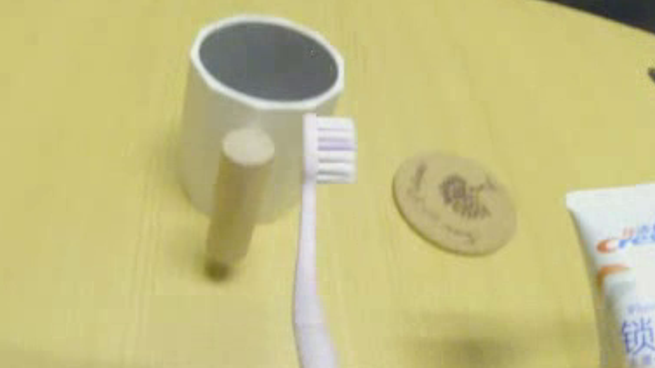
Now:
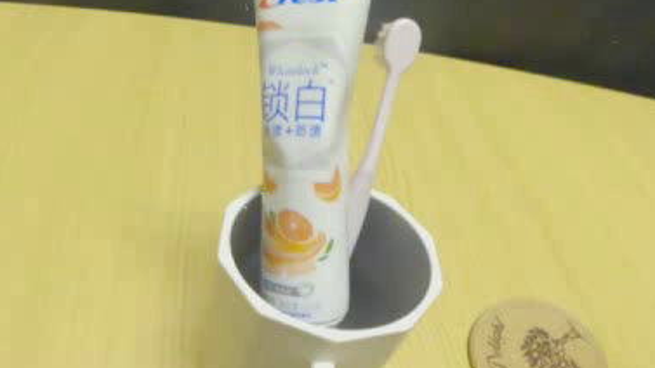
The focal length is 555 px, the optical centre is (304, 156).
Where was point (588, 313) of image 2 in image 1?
[507, 174]
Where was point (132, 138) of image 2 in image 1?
[139, 20]
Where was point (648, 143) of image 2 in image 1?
[607, 58]
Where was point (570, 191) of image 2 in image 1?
[513, 87]
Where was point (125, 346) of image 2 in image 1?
[111, 157]
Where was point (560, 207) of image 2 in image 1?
[499, 97]
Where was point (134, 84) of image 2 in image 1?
out of view
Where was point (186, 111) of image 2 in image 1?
[185, 2]
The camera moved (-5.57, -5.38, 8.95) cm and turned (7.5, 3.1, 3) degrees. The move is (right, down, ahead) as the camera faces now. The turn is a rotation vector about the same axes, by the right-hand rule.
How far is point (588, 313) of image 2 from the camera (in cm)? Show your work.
In image 1: (507, 174)
Lens distortion: too large to triangulate
Estimated depth ~ 32.7 cm
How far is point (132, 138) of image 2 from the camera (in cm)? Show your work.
In image 1: (139, 20)
Lens distortion: too large to triangulate
Estimated depth ~ 38.5 cm
